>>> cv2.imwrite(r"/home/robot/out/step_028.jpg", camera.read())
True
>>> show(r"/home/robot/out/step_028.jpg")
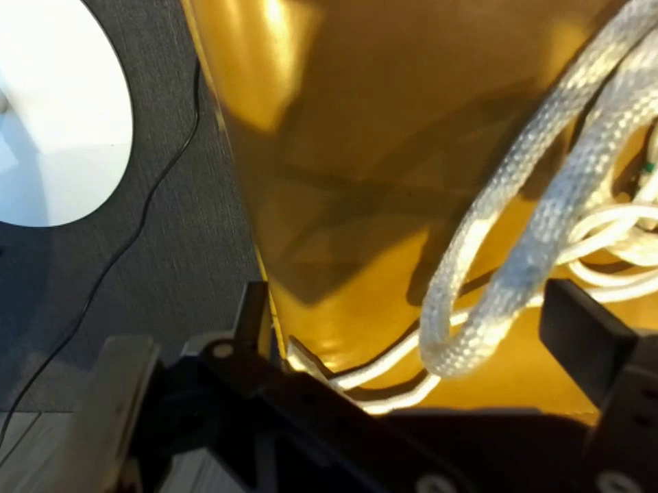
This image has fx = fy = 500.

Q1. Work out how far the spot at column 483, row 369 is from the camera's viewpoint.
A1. Roughly 11.4 inches

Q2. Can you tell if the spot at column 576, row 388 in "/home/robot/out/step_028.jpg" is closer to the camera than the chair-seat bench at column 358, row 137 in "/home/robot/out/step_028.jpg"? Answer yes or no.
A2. No

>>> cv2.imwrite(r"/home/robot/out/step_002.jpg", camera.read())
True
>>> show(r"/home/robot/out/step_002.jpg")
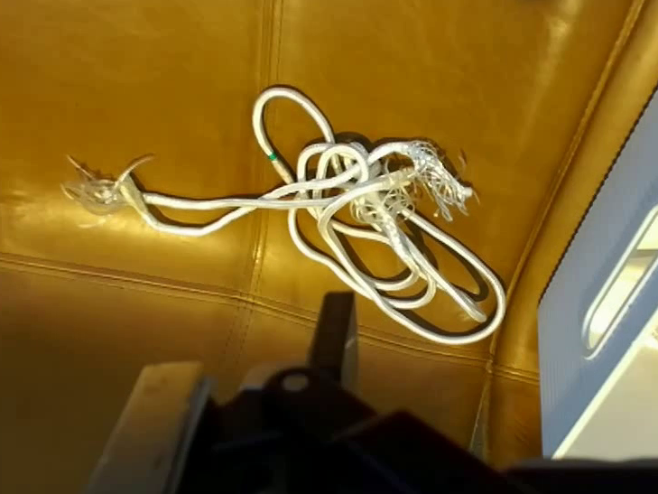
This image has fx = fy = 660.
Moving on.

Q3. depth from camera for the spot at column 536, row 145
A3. Roughly 17.2 inches

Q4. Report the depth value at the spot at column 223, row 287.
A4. Roughly 22.4 inches

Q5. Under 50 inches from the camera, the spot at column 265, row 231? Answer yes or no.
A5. Yes

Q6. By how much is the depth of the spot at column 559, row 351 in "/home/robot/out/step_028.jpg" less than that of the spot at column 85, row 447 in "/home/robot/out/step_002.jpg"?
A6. 13.2 inches

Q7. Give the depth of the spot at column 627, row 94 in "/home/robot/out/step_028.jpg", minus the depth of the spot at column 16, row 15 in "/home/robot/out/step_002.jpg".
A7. -10.7 inches

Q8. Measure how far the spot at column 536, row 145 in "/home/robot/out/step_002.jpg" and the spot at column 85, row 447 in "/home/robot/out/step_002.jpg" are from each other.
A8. Roughly 14.8 inches

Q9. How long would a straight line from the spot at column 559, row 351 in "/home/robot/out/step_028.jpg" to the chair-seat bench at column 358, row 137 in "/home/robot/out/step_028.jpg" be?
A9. Roughly 5.0 inches

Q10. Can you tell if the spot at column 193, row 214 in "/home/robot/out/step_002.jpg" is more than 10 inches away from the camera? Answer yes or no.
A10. Yes

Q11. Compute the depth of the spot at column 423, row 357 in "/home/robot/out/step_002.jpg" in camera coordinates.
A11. Roughly 21.1 inches

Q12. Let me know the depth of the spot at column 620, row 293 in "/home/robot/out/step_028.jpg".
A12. Roughly 9.9 inches

